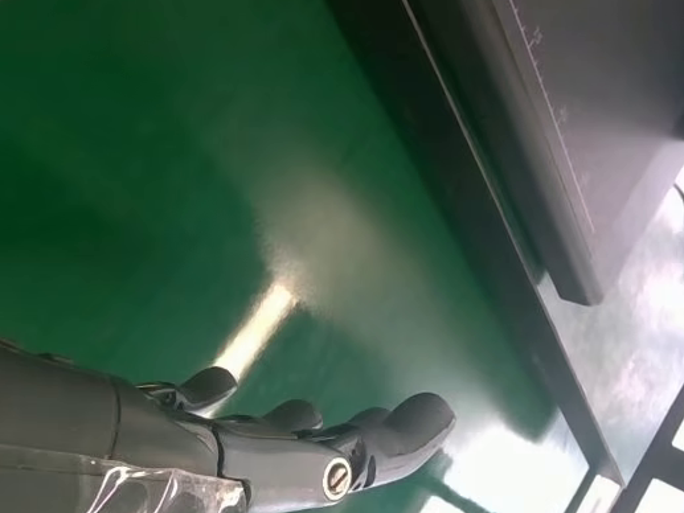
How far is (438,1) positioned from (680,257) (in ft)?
1.117

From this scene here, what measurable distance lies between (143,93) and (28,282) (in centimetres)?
8.7

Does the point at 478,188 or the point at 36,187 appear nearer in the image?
the point at 36,187

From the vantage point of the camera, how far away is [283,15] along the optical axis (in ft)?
0.867

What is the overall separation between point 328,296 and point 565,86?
0.501 feet

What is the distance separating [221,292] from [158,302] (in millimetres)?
32

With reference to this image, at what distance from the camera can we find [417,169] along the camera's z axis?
33.7cm

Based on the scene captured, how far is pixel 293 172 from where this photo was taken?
287 millimetres

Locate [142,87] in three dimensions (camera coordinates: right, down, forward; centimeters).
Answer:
(-8.0, -6.8, 23.2)

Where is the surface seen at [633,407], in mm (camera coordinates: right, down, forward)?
(233, 122, 490)

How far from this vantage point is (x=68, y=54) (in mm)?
212

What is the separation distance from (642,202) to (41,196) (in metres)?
0.310

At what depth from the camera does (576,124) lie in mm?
284

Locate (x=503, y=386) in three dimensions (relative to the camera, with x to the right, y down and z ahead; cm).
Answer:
(11.8, 9.6, 44.4)

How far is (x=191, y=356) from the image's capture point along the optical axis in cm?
27.5

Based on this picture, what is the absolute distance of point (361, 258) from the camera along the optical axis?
0.328m

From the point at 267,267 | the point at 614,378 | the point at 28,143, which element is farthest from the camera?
the point at 614,378

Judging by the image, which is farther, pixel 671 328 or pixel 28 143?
pixel 671 328

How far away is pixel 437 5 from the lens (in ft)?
0.774

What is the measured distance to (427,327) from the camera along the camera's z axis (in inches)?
14.81

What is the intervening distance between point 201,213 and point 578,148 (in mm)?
181

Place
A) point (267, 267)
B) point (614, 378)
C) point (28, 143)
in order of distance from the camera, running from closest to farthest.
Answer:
1. point (28, 143)
2. point (267, 267)
3. point (614, 378)
